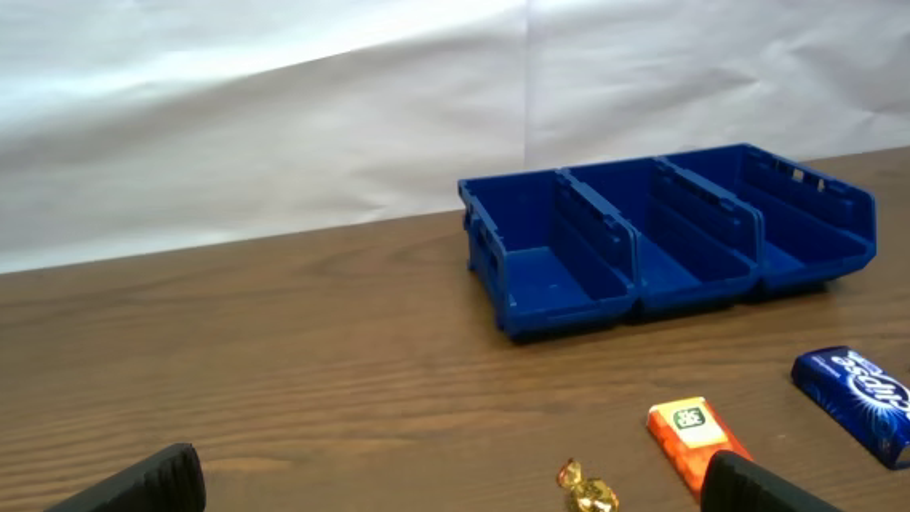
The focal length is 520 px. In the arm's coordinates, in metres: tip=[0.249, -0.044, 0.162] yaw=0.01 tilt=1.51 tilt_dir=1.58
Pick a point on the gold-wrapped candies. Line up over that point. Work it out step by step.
Gold-wrapped candies: pixel (590, 504)
Spot straight below the gripper: below the picture
Offset right in the picture: about 0.061 m
Offset up in the picture: about 0.112 m
Picture right, in the arm's axes = (cos(yaw), sin(yaw)) = (cos(0.01), sin(0.01)) = (1.000, 0.010)
Picture up, in the arm's axes = (-sin(yaw), cos(yaw)) = (-0.010, 1.000)
Move = offset right * picture right + offset up * picture up = 0.061 * (1.000, 0.010) + 0.112 * (-0.010, 1.000) = (0.060, 0.113) m
Target = tip + move = (0.249, -0.044) + (0.060, 0.113) = (0.309, 0.069) m
Distance to move = sqrt(0.060^2 + 0.113^2) = 0.128 m
Lined up before moving (within 0.02 m)? 0.128 >= 0.02, so no
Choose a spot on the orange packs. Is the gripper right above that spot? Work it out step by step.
Orange packs: pixel (694, 444)
Spot straight below the gripper: below the picture
Offset right in the picture: about 0.124 m
Offset up in the picture: about 0.148 m
Picture right, in the arm's axes = (cos(yaw), sin(yaw)) = (cos(0.01), sin(0.01)) = (1.000, 0.010)
Picture up, in the arm's axes = (-sin(yaw), cos(yaw)) = (-0.010, 1.000)
Move = offset right * picture right + offset up * picture up = 0.124 * (1.000, 0.010) + 0.148 * (-0.010, 1.000) = (0.123, 0.149) m
Target = tip + move = (0.249, -0.044) + (0.123, 0.149) = (0.372, 0.105) m
Distance to move = sqrt(0.123^2 + 0.149^2) = 0.193 m
Lined up (within 0.02 m)? 0.193 >= 0.02, so no
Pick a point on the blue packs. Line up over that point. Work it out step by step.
Blue packs: pixel (874, 405)
Spot straight below the gripper: below the picture
Offset right in the picture: about 0.226 m
Offset up in the picture: about 0.164 m
Picture right, in the arm's axes = (cos(yaw), sin(yaw)) = (cos(0.01), sin(0.01)) = (1.000, 0.010)
Picture up, in the arm's axes = (-sin(yaw), cos(yaw)) = (-0.010, 1.000)
Move = offset right * picture right + offset up * picture up = 0.226 * (1.000, 0.010) + 0.164 * (-0.010, 1.000) = (0.224, 0.166) m
Target = tip + move = (0.249, -0.044) + (0.224, 0.166) = (0.473, 0.122) m
Distance to move = sqrt(0.224^2 + 0.166^2) = 0.279 m
Lined up before moving (within 0.02 m)? 0.279 >= 0.02, so no
